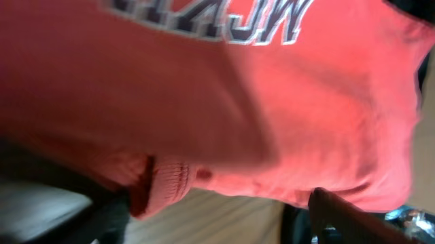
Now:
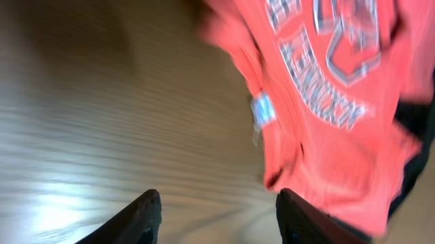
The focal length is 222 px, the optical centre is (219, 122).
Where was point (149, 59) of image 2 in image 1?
out of view
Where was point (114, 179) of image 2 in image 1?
out of view
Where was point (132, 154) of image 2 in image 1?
out of view
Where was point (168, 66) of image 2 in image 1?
out of view
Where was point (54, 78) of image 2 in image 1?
out of view
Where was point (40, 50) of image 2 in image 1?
out of view
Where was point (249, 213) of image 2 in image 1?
out of view
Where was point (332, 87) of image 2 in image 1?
out of view
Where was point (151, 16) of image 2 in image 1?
out of view
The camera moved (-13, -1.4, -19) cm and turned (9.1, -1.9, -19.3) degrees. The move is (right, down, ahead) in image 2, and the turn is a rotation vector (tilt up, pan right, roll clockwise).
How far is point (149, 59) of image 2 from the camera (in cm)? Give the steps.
Match in image 1: out of view, so can't triangulate
Depth by eye ~ 15.3 cm
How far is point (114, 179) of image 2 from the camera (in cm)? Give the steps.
Match in image 1: out of view, so can't triangulate
Depth by eye ~ 16.3 cm
